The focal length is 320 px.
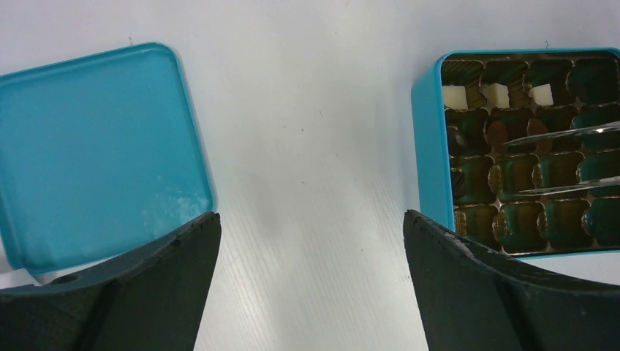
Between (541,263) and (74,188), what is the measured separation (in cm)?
46.6

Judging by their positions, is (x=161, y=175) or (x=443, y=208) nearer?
(x=443, y=208)

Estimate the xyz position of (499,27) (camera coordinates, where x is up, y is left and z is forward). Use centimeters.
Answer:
(16.1, -19.9, 33.7)

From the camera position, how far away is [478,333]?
0.08 metres

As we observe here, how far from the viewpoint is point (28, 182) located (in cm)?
29.2

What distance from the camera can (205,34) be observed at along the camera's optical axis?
31.5cm

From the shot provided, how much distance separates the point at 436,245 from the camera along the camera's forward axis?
10.6 centimetres

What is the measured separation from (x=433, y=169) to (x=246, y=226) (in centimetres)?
18.1

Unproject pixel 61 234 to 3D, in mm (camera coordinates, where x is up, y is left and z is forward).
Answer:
(-54, 236, 291)

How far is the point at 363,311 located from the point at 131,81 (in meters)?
0.32

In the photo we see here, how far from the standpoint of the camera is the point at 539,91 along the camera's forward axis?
0.30 meters

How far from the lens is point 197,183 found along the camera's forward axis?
0.991 ft

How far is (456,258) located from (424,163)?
0.22 meters

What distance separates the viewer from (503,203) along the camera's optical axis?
0.30 m

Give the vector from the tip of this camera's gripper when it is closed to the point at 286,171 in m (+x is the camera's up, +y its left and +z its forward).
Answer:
(0.023, 0.026, 0.160)

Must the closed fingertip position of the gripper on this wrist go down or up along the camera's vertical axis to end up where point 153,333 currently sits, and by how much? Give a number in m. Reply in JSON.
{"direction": "down", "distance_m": 0.025}

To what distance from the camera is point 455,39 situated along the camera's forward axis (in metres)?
0.33

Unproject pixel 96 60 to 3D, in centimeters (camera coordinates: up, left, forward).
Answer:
(11.3, 21.3, 30.5)

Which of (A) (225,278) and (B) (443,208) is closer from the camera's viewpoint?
(B) (443,208)

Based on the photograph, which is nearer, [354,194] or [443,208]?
[443,208]

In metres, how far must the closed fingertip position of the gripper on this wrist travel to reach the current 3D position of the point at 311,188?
0.16

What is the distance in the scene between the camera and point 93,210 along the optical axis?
0.29 metres

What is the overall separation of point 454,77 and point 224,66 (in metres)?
0.22

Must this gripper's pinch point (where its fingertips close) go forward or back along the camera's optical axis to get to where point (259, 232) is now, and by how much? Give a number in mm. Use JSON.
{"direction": "forward", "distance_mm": 154}

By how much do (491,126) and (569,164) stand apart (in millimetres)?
82
